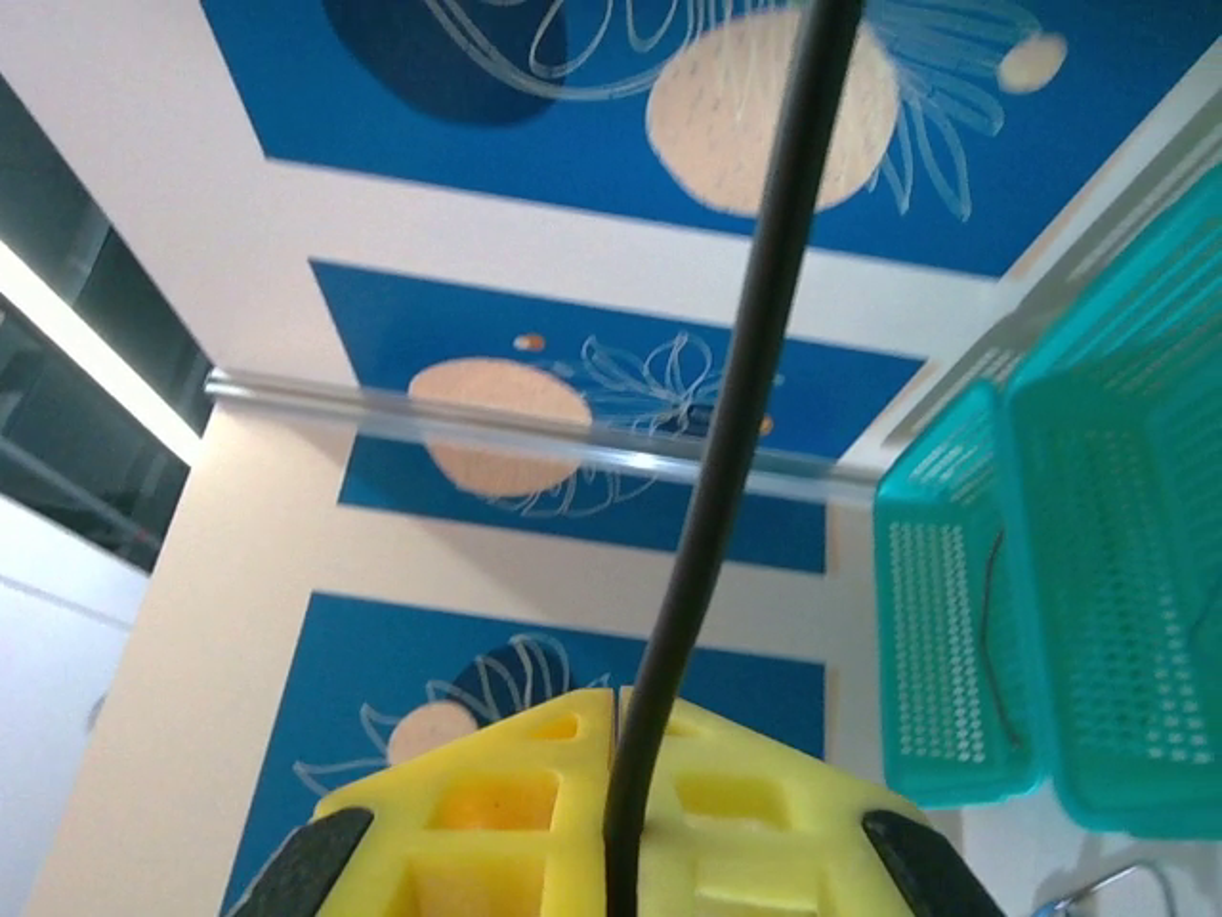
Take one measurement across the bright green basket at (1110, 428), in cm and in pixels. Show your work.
Actual span ~ 35.9 cm
Edge pixels: (1110, 268), (1110, 828)
Span in pixels = 828 - 268 = 560 px
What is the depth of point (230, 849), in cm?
76.7
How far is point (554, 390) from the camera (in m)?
0.893
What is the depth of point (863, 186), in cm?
55.2
